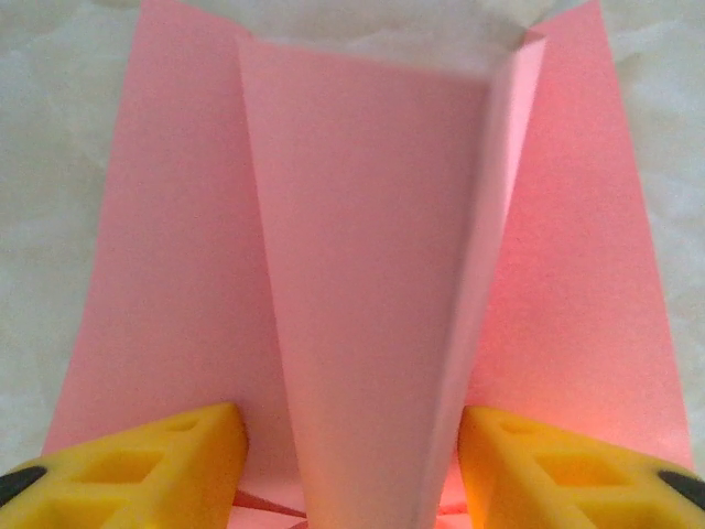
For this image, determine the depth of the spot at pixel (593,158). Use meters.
0.087
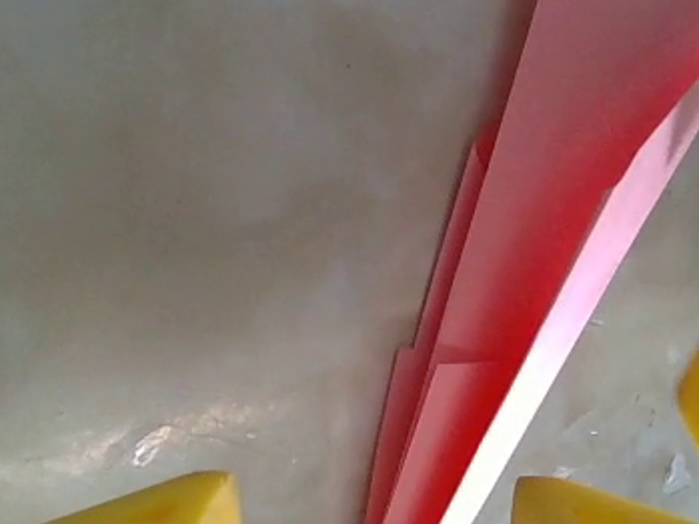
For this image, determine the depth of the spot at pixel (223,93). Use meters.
0.125
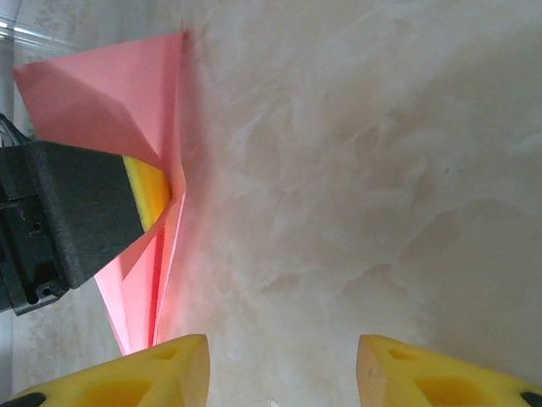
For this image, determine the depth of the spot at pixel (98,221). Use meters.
0.161
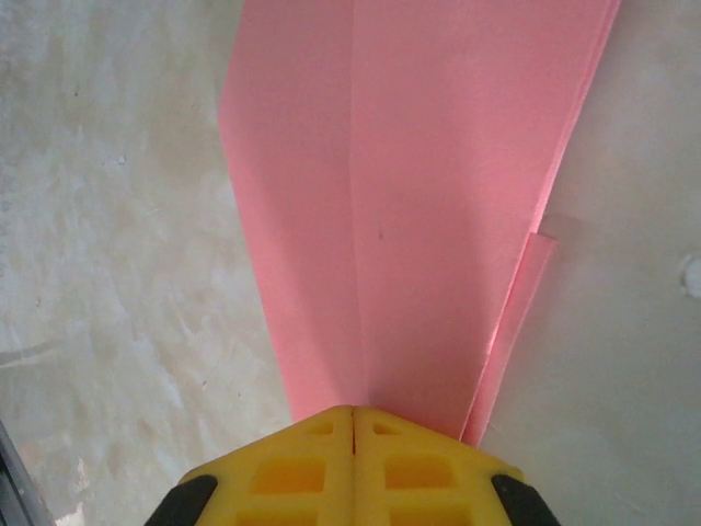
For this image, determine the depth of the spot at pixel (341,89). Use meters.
0.099
